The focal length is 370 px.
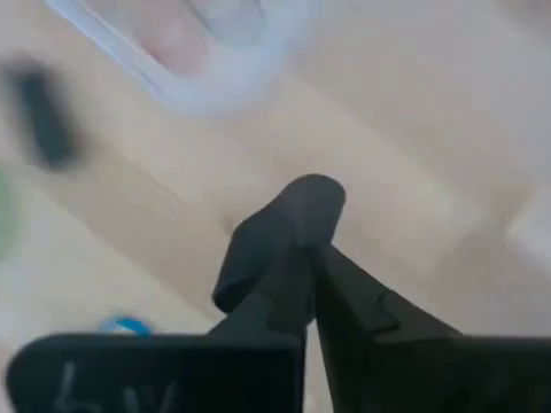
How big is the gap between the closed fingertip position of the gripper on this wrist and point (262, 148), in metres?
0.11

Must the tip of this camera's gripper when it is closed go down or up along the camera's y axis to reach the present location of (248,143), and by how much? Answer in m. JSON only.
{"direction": "up", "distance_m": 0.053}

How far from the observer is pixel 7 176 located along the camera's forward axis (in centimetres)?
21.2

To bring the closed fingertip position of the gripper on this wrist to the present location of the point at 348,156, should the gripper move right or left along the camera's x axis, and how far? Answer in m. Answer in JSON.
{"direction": "right", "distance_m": 0.032}

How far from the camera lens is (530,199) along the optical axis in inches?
8.16

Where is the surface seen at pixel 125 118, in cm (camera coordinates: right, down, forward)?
(-8.5, -5.0, 20.8)

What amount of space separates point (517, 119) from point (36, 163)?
0.888 feet

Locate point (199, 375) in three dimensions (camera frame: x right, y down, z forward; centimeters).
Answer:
(-0.7, 1.6, 3.4)

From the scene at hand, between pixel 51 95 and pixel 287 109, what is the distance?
131 mm

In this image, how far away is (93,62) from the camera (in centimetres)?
20.6

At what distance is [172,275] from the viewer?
215 mm

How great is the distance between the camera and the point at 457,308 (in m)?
0.21

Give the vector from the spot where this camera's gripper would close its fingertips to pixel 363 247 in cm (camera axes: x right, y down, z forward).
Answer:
(4.1, 0.5, 10.2)

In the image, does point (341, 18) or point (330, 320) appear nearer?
point (330, 320)

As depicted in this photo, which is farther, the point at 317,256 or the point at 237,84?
the point at 237,84

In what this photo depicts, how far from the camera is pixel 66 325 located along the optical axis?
21.9 cm

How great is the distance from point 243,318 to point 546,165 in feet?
0.70

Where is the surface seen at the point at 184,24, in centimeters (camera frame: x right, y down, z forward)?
(-5.0, -9.9, 20.1)

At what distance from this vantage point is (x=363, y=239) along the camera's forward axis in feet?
0.69

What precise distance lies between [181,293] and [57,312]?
0.08m

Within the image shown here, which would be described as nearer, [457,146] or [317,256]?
[317,256]

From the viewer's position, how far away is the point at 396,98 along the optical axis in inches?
8.05

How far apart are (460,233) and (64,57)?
24.3 cm

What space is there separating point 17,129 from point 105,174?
57 mm

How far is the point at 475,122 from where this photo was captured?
0.20 metres
